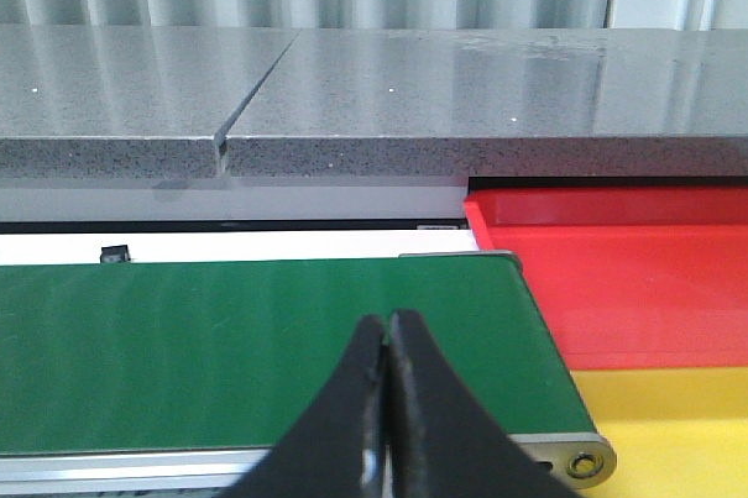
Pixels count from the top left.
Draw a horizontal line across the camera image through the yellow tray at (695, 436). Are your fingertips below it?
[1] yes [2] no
2
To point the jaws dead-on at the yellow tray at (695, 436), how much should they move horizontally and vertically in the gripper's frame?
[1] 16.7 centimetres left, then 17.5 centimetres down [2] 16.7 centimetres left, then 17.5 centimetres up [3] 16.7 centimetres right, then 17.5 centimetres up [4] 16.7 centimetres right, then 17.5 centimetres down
4
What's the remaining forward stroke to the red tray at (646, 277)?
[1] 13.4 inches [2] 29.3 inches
1
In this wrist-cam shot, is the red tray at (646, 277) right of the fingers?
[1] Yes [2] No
1
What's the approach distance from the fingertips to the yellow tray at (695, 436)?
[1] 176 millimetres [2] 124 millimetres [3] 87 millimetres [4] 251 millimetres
1
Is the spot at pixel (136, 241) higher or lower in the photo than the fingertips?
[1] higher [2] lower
1
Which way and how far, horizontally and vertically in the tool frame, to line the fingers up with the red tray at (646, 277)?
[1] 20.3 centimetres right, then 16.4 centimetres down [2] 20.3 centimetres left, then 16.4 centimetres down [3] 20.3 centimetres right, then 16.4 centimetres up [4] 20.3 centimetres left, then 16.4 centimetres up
1
